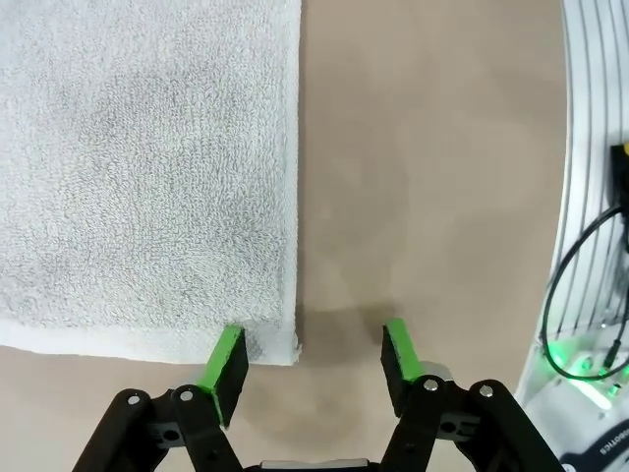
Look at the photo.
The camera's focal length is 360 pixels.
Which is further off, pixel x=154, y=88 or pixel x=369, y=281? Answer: pixel x=369, y=281
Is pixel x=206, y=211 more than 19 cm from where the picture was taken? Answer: nope
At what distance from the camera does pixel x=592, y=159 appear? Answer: roughly 28.4 cm
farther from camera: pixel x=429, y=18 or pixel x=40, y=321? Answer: pixel x=40, y=321
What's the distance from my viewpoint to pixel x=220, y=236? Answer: roughly 13.7 cm
